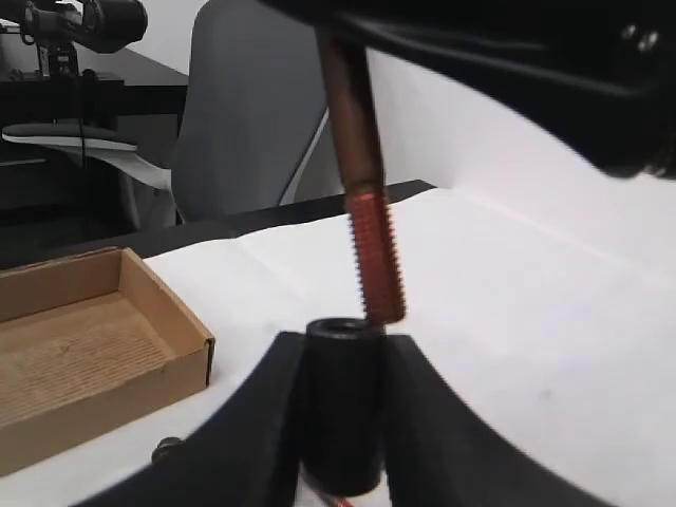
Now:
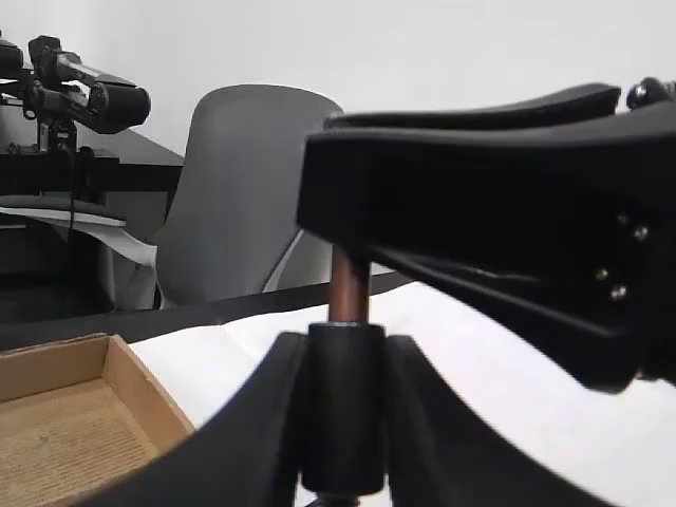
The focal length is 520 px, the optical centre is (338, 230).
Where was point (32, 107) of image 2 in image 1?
[28, 30]
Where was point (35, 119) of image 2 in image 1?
[34, 44]
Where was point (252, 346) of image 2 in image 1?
[268, 258]
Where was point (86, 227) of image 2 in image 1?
[98, 153]
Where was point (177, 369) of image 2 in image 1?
[193, 280]
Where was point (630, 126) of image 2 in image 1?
out of view
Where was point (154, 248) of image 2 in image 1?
[169, 172]
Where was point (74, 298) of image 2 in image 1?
[100, 227]
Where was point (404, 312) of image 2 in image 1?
[421, 218]
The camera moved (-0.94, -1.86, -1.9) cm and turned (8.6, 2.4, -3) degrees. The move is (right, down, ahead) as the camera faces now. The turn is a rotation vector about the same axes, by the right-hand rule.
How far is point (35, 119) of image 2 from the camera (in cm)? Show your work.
Match in image 1: (34, 44)
Lens distortion: small
Without the rotation = (34, 44) rotated by (-8.6, -2.4, 3) degrees = (26, 109)
Parallax in y = 109 - 119 = -10 px
Pixels from centre = 109 - 230 = -121 px
Depth = (focal length * move down - pixels from centre * move ahead) / parallax = (520 * (-1.86) - (-121) * (-1.9)) / (-10) = (-967.2 - 229.9) / (-10) = -1197.1 / (-10) = 119.7 cm
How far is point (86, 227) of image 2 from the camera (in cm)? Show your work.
Match in image 1: (98, 153)
Lens distortion: small
Without the rotation = (98, 153) rotated by (-8.6, -2.4, 3) degrees = (77, 218)
Parallax in x = 77 - 86 = -9 px, too small to triangulate
Depth: about 116.0 cm
